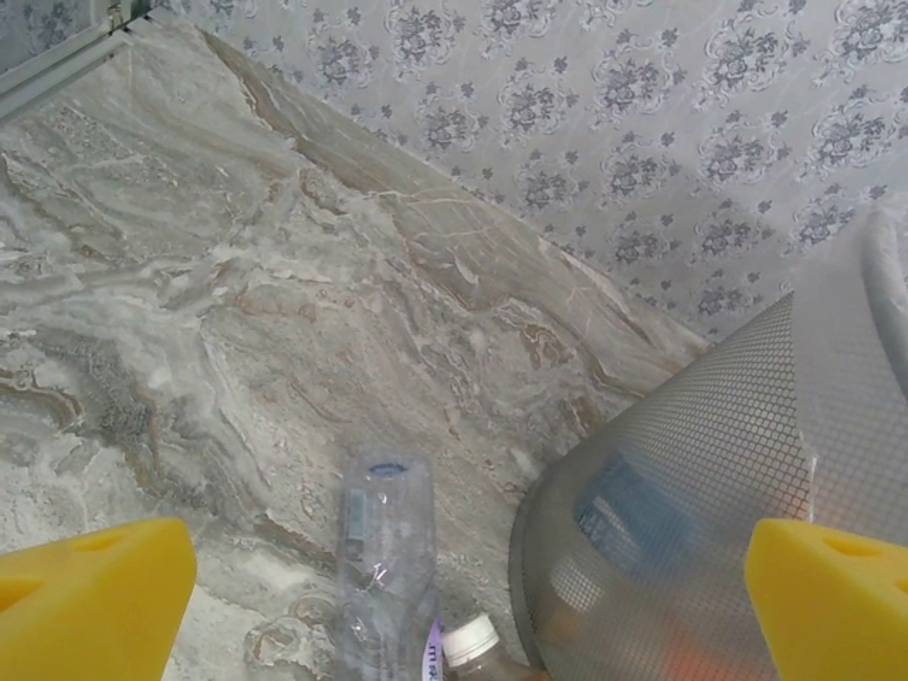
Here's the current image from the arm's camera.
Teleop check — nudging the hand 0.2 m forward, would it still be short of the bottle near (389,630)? no
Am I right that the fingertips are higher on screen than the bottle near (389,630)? Yes.
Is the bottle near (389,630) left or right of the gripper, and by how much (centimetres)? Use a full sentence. Lining my fingers up with the bottle near (389,630) takes a sideways move of 4.5 cm left.
